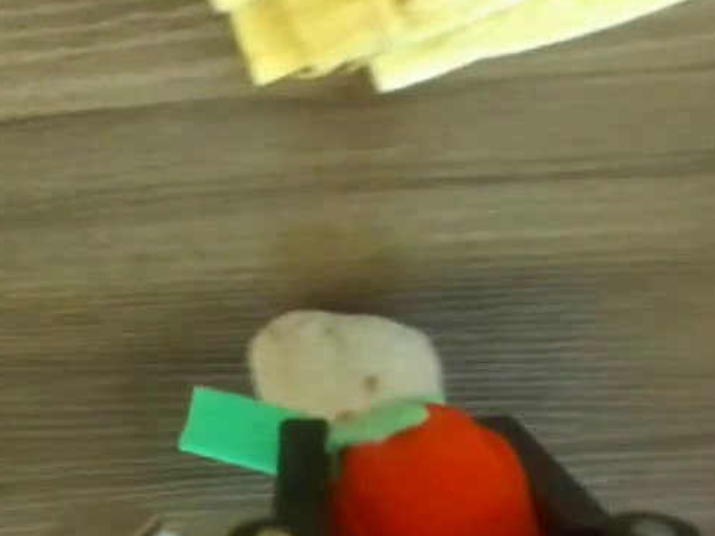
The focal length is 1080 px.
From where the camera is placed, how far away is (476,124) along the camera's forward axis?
0.218m

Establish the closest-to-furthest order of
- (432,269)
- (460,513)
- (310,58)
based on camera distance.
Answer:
(460,513) < (310,58) < (432,269)

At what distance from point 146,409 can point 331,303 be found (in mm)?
54

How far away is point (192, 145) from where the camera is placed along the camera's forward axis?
0.216 m

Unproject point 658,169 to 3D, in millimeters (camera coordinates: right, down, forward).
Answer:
(59, -19, 226)

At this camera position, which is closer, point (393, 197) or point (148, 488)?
point (393, 197)

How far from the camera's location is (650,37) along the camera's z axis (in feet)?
0.691

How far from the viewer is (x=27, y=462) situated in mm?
267

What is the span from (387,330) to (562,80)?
0.060 m

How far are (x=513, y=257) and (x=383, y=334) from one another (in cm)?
3.3

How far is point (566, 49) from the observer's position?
0.211 meters

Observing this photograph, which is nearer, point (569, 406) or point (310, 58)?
point (310, 58)

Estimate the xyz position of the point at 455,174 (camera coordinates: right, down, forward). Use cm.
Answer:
(1.9, -1.8, 22.4)

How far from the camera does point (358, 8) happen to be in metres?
0.192

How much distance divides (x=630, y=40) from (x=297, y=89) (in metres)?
0.061

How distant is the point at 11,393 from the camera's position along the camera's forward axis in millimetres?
253

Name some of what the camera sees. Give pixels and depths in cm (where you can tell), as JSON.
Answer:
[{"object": "tan toy", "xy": [337, 358], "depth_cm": 22.2}, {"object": "green strip", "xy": [231, 427]}]

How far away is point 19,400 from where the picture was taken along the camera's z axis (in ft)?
0.833
